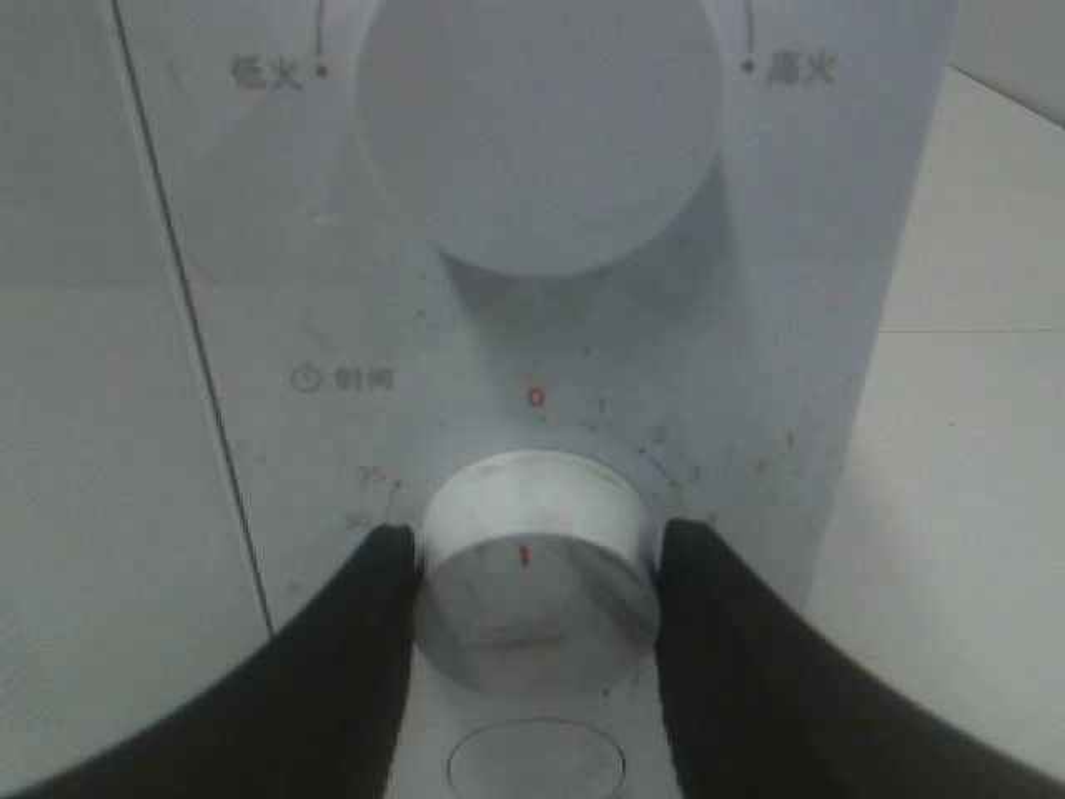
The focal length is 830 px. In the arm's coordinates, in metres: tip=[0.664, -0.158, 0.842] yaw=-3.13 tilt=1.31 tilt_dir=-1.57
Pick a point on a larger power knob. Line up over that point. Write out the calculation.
Larger power knob: at (541, 125)
Spot straight below the gripper: (532, 582)
Offset right in the image ≈ -0.001 m
Offset up in the image ≈ 0.004 m
Image right, in the arm's axes = (cos(yaw), sin(yaw)) = (cos(-3.13), sin(-3.13)) = (-1.000, -0.012)
Image up, in the arm's axes = (-sin(yaw), cos(yaw)) = (0.012, -1.000)
Move = offset right × image right + offset up × image up = -0.001 × (-1.000, -0.012) + 0.004 × (0.012, -1.000) = (0.001, -0.004) m
Goal = tip + move = (0.664, -0.158) + (0.001, -0.004) = (0.665, -0.162) m
Length of the move = √(0.001² + (-0.004)²) = 0.004 m
Already lined up (within 0.02 m)? 0.004 < 0.02, so yes
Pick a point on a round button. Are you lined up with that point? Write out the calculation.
Round button: at (536, 768)
Spot straight below the gripper: (532, 582)
Offset right in the image ≈ 0.004 m
Offset up in the image ≈ 0.011 m (measured in the arm's xy plane; from this camera angle, the point appears below the landing spot)
Image right, in the arm's axes = (cos(yaw), sin(yaw)) = (cos(-3.13), sin(-3.13)) = (-1.000, -0.012)
Image up, in the arm's axes = (-sin(yaw), cos(yaw)) = (0.012, -1.000)
Move = offset right × image right + offset up × image up = 0.004 × (-1.000, -0.012) + 0.011 × (0.012, -1.000) = (-0.004, -0.011) m
Goal = tip + move = (0.664, -0.158) + (-0.004, -0.011) = (0.660, -0.169) m
Length of the move = √((-0.004)² + (-0.011)²) = 0.012 m
Lined up (within 0.02 m)? 0.012 < 0.02, so yes
